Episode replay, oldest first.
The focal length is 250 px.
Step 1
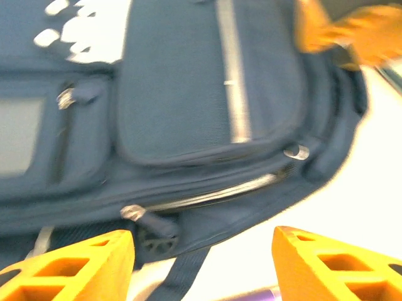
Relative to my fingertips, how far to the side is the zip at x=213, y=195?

Right by 1.1 cm.

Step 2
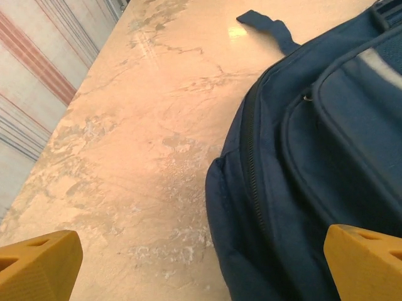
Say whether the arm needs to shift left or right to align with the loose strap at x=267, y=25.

Right.

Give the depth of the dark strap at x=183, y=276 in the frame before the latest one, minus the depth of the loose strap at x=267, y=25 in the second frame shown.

-8.1 cm.

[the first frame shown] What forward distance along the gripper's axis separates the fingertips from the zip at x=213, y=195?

Roughly 8.8 cm.

